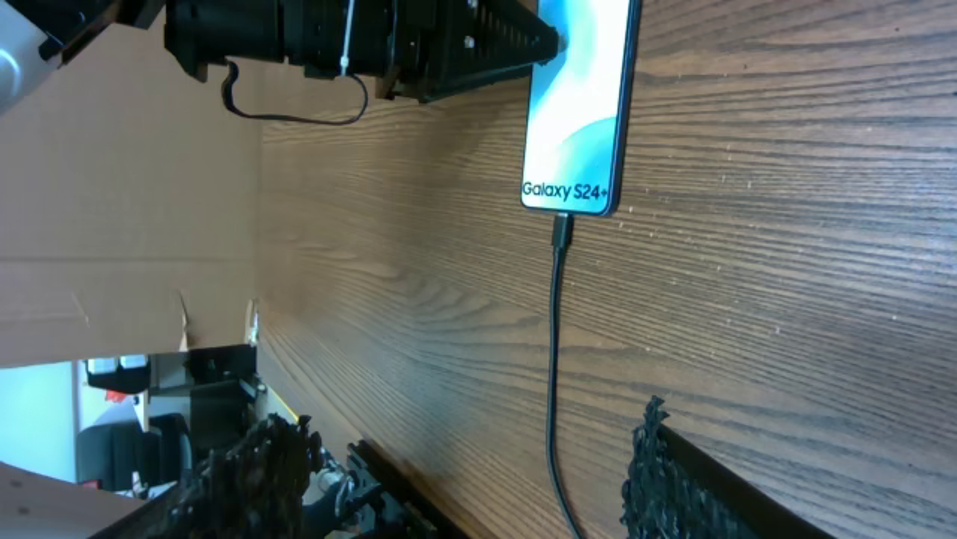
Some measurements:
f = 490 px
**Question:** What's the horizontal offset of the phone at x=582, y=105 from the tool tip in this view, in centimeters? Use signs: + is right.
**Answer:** 6.4

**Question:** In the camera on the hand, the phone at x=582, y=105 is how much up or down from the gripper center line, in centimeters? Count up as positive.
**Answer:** 3.8

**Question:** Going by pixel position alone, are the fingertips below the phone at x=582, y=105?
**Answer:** yes

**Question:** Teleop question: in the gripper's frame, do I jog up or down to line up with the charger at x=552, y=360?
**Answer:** down

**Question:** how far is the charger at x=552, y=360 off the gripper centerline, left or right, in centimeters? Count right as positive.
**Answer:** 5.2

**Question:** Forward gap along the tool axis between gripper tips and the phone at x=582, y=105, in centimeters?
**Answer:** 23.7

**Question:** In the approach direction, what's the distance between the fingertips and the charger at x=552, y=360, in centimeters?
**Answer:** 20.3

